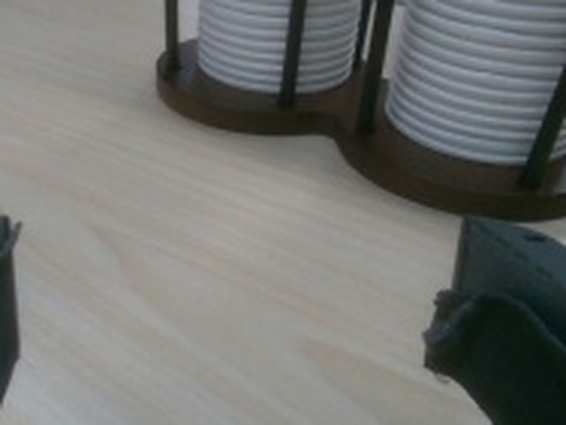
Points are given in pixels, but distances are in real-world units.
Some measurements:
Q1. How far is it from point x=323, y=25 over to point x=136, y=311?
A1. Approximately 15.7cm.

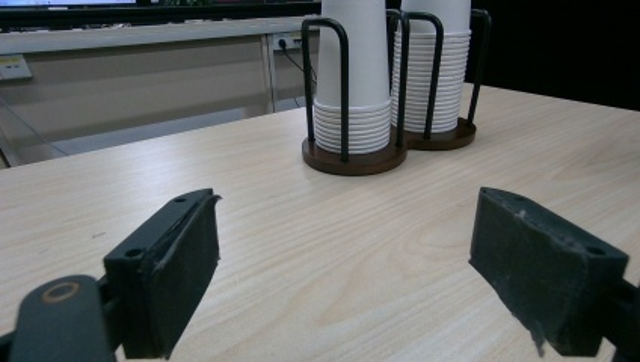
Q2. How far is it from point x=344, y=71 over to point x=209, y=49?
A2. Approximately 137.7cm.

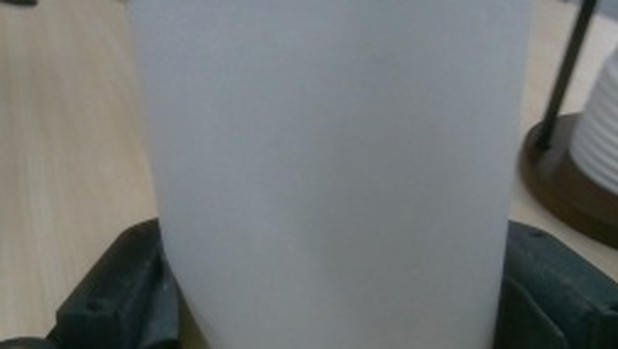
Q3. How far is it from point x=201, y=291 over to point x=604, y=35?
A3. Approximately 44.8cm.

